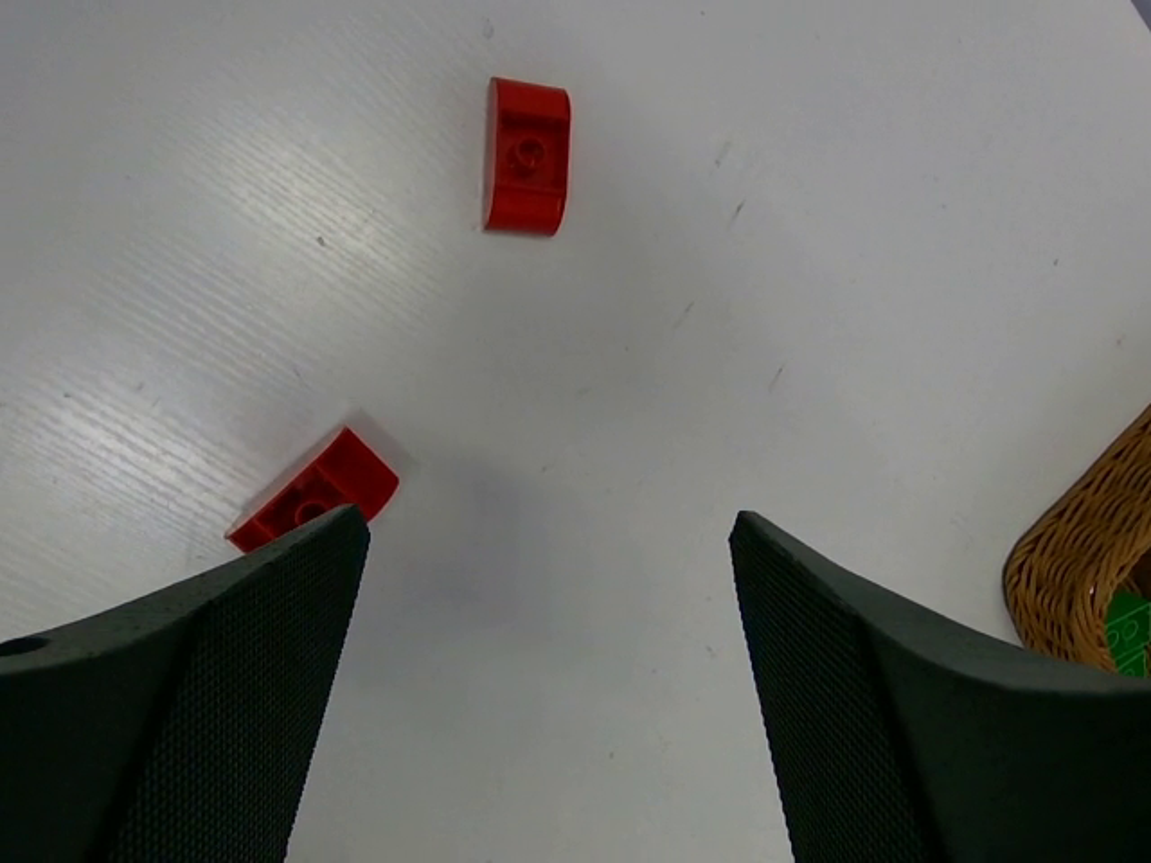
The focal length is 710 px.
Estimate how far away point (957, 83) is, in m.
0.375
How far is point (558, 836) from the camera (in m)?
0.370
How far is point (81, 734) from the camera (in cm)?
6.6
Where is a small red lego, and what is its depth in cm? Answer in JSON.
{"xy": [529, 115], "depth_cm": 28.6}
